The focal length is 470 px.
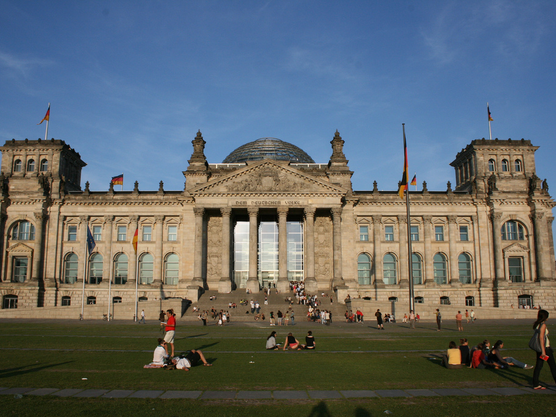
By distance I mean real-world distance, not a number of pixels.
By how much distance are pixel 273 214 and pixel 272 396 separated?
59.2m

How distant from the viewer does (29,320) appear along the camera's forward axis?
171ft

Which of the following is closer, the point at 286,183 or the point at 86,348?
the point at 86,348

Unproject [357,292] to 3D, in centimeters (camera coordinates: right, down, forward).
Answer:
(1146, 1209, 6844)

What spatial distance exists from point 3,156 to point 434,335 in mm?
70319

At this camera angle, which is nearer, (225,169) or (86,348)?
(86,348)

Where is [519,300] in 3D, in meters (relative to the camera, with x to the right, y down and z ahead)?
(34.74, 13.28, 68.74)

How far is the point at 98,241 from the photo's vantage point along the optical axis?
71.8 metres

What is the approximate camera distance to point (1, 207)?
2752 inches

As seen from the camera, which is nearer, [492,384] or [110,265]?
[492,384]

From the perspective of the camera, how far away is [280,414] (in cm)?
1138

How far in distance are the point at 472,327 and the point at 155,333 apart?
27550mm

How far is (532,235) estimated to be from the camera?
71.3 meters

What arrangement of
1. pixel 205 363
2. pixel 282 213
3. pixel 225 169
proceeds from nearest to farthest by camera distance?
pixel 205 363 → pixel 282 213 → pixel 225 169

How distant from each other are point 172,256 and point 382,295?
105 feet

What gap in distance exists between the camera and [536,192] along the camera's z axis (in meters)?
71.3

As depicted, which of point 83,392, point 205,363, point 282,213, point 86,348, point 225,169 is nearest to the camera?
point 83,392

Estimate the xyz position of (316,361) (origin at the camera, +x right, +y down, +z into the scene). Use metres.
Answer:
(1.63, 6.56, 20.26)

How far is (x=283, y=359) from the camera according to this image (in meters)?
21.0

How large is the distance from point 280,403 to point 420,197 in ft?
210

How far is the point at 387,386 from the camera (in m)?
14.8

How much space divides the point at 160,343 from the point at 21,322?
117 ft

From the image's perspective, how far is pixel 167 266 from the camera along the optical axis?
72.0 meters
